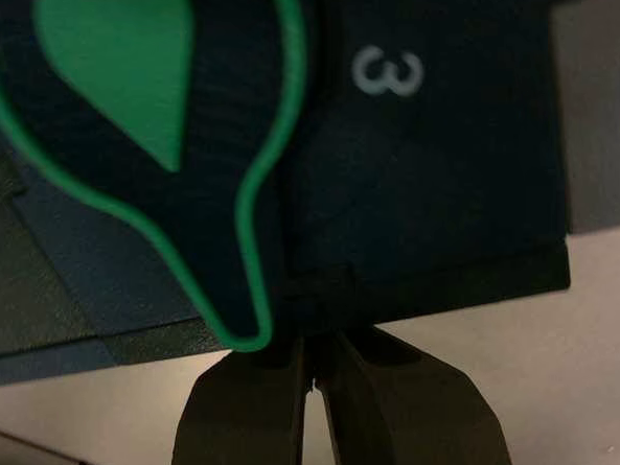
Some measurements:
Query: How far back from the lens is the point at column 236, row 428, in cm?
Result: 7.0 cm
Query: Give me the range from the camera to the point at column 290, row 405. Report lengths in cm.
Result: 7.4 cm
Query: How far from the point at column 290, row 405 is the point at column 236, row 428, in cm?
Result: 1.0 cm
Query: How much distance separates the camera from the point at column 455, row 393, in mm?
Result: 77 mm
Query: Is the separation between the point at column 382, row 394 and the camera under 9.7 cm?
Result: yes
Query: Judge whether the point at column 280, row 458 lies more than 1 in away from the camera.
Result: yes
